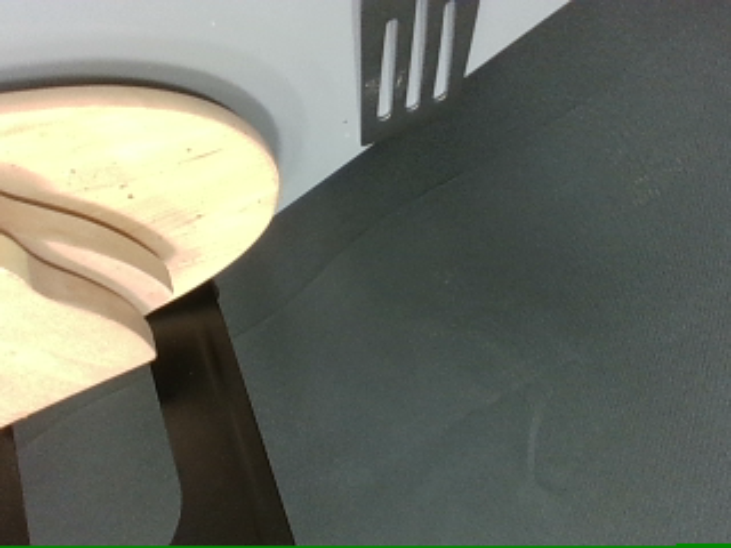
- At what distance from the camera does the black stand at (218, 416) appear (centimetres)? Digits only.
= 26.3
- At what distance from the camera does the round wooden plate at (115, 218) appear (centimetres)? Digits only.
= 22.8
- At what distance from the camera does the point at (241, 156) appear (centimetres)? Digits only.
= 22.6
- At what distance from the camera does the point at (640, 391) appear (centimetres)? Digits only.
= 34.3
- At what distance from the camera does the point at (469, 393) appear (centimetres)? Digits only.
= 38.3
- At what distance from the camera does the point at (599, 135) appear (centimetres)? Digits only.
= 39.5
